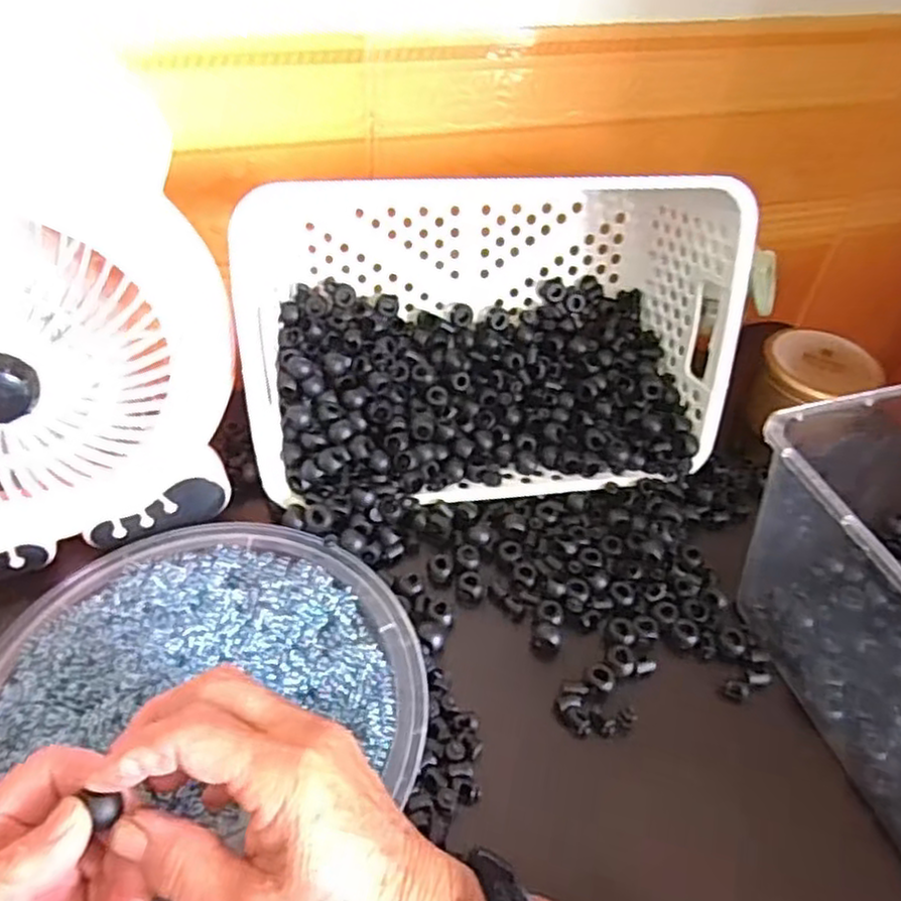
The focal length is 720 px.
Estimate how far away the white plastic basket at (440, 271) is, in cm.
49.8
